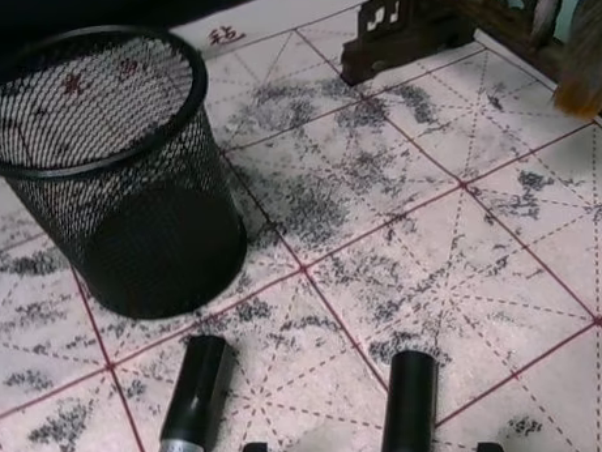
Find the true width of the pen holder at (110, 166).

Around 3.3 inches, I'd say.

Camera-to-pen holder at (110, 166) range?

The depth is 6.6 inches.

